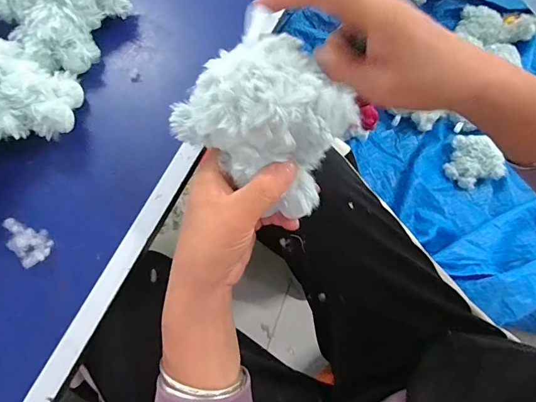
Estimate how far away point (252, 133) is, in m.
0.247
